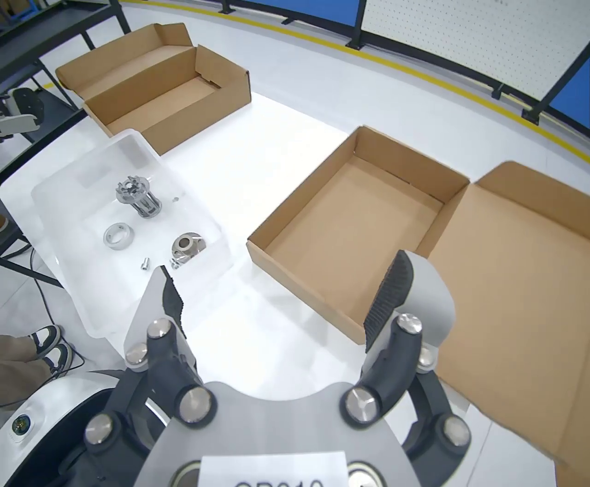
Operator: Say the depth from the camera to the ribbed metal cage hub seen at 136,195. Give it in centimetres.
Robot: Approx. 35.5 cm
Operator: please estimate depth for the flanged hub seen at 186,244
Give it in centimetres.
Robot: Approx. 36.7 cm
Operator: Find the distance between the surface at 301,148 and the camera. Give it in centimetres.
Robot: Approx. 46.1 cm
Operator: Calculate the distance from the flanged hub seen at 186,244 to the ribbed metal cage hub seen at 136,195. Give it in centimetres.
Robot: Approx. 11.4 cm
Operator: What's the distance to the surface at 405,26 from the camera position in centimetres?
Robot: Approx. 134.1 cm
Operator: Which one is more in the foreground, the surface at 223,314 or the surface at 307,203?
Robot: The surface at 223,314
